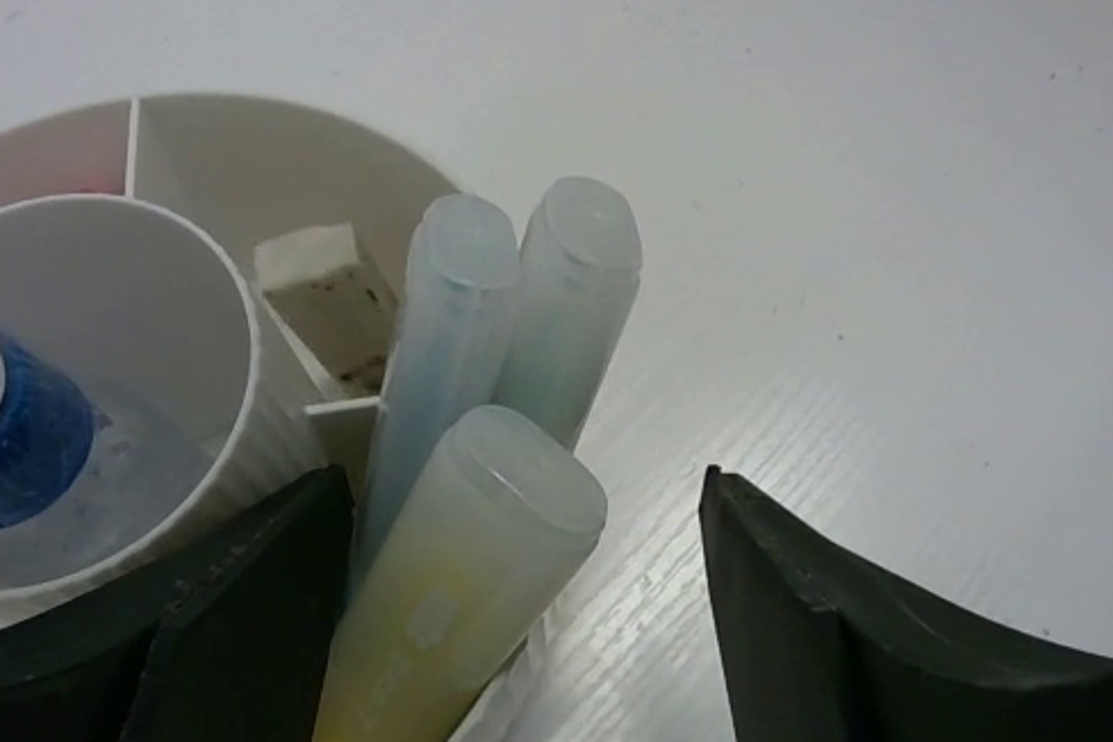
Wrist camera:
What would a ruler say the frosted cap near 504,456 is, lengthwise?
[A] 8.8 centimeters [B] 1.2 centimeters [C] 2.4 centimeters [D] 4.6 centimeters

C

Estimate the distance from the camera to the frosted cap near 504,456.
[A] 17.1 centimeters [B] 11.5 centimeters

B

